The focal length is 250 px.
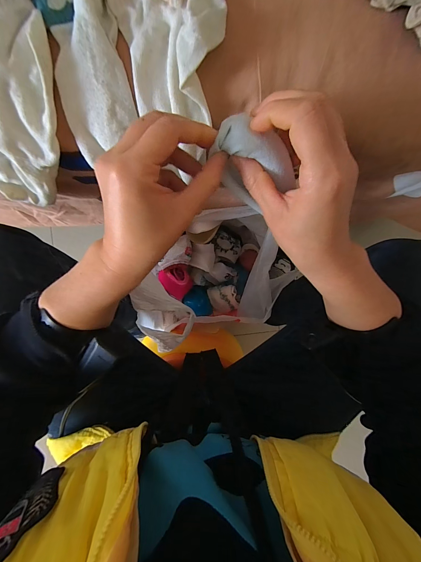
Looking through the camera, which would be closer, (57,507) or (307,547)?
(307,547)

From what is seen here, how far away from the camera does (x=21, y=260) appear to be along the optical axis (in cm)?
28.8

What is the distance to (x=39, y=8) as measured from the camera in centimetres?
19.2

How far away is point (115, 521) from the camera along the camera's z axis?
125mm

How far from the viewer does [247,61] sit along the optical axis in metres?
0.22

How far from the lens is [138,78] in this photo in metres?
0.21

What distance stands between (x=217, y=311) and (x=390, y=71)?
0.54 metres

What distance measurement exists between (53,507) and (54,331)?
12.5 cm

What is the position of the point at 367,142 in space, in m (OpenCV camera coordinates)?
(0.167, -0.147, 0.267)

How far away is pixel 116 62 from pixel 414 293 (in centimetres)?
36.9

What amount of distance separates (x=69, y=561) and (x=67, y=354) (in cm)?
14.5

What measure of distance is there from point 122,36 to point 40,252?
238 mm

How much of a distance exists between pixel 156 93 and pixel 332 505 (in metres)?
0.34

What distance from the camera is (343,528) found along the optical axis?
5.65 inches

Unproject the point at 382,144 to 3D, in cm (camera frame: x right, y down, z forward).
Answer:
(18.5, -14.7, 27.0)

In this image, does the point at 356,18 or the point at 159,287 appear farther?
the point at 159,287

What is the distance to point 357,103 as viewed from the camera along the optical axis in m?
0.24

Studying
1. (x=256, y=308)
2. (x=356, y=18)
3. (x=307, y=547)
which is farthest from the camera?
(x=256, y=308)

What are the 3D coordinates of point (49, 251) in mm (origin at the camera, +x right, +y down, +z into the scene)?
(-208, -39, 328)

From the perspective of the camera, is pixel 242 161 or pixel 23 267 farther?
pixel 23 267

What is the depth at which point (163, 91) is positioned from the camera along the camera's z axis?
0.23 m

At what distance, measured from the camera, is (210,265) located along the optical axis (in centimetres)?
59.7

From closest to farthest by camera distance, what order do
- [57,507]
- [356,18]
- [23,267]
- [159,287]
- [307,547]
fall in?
1. [307,547]
2. [57,507]
3. [356,18]
4. [23,267]
5. [159,287]
